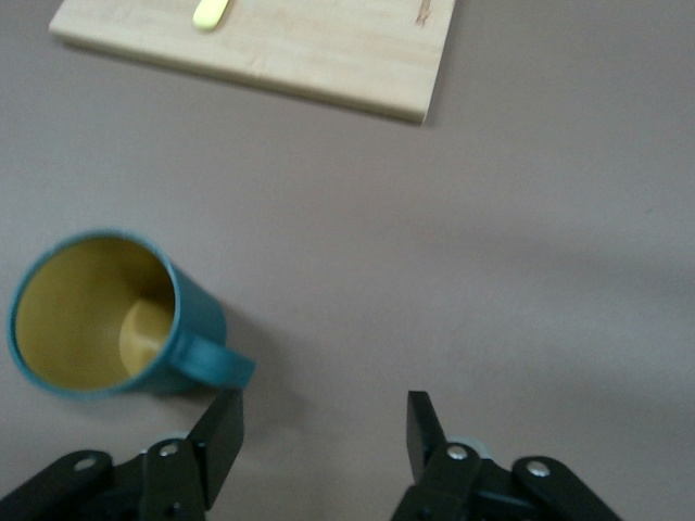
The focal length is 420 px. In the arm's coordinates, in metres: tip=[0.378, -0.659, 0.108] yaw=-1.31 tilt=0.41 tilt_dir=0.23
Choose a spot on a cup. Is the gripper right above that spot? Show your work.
Cup: at (102, 316)
Where the gripper would land: (334, 417)
Gap right in the picture ≈ -0.145 m
Gap up in the picture ≈ 0.063 m
Picture right, in the arm's axes = (cos(yaw), sin(yaw)) = (cos(-1.31), sin(-1.31)) = (0.258, -0.966)
Picture up, in the arm's axes = (-sin(yaw), cos(yaw)) = (0.966, 0.258)
Move = gap right · picture right + gap up · picture up = -0.145 · (0.258, -0.966) + 0.063 · (0.966, 0.258) = (0.023, 0.156) m
Goal = tip + move = (0.378, -0.659) + (0.023, 0.156) = (0.401, -0.503) m
Distance to move = √(0.023² + 0.156²) = 0.158 m
Lined up (within 0.02 m)? 0.158 ≥ 0.02, so no
